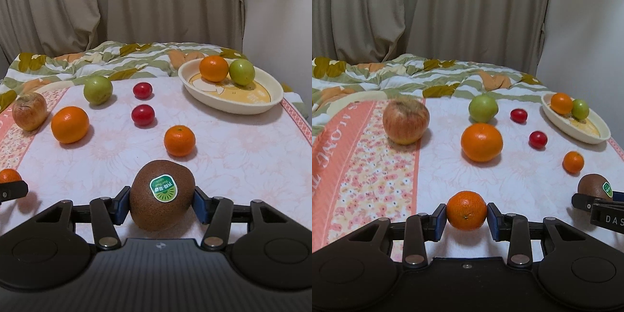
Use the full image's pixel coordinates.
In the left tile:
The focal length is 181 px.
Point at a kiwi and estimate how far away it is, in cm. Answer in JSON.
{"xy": [162, 194], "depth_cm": 11.6}
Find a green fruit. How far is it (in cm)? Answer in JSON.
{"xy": [242, 72], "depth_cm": 29.7}
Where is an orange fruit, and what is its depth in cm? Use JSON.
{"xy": [214, 68], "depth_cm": 30.7}
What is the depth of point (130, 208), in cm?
12.7
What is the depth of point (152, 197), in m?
0.115
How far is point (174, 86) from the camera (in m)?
0.337
